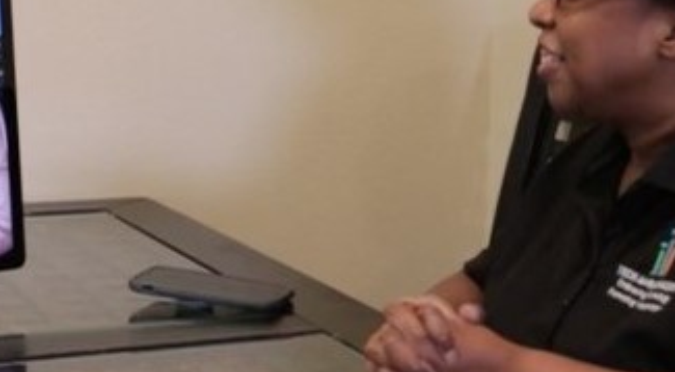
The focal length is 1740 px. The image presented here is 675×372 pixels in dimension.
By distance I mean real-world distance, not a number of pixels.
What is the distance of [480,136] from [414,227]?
16cm

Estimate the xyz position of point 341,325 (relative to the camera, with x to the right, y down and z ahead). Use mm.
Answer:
(4, 116, 1450)

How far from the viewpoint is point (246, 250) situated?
1750mm

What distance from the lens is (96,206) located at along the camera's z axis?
6.65 feet

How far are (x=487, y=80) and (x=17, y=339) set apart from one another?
1.19 metres

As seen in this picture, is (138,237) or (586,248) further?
(138,237)

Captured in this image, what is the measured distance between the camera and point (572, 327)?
4.39 feet

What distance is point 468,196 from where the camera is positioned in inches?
98.3

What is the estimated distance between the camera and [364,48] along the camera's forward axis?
7.79ft

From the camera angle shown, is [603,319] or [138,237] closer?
[603,319]

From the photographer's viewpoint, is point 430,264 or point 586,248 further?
point 430,264

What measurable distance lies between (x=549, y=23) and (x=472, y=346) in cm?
33

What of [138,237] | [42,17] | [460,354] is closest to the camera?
[460,354]

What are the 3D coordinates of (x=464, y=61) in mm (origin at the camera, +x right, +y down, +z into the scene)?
(179, -176, 2446)

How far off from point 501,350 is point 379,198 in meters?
1.25

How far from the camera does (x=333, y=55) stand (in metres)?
2.36

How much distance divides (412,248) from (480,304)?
3.10 feet

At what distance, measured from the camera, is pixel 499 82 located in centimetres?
246

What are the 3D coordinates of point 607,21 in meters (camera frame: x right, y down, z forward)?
(0.21, -0.13, 1.36)

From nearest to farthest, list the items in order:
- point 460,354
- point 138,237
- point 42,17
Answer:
point 460,354
point 138,237
point 42,17

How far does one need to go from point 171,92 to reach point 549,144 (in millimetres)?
673

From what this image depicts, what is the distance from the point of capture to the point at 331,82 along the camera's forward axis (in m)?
2.37

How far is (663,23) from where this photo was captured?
4.43 feet
